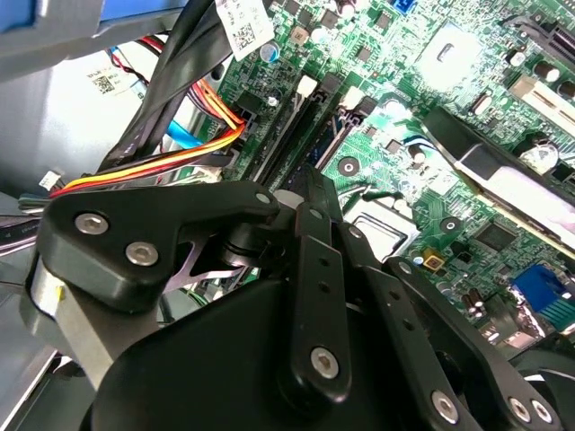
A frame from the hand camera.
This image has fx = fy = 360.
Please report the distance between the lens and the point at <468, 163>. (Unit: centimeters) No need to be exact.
12 centimeters
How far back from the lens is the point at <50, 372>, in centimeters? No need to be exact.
21 centimeters
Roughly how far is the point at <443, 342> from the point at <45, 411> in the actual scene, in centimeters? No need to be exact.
26 centimeters
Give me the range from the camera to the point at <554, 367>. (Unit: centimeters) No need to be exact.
19 centimeters
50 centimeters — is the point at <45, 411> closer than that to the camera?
yes
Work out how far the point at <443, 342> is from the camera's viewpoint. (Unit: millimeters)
99 millimeters
